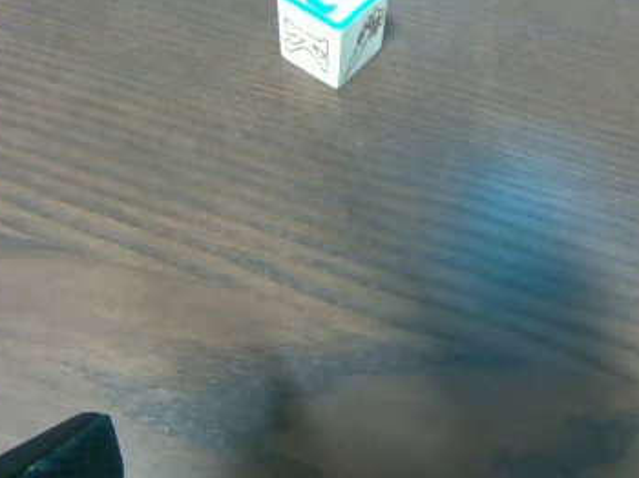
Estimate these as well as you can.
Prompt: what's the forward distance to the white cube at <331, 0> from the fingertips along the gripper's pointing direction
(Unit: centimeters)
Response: 15.1

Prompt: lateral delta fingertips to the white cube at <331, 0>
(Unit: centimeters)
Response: 1.9 left

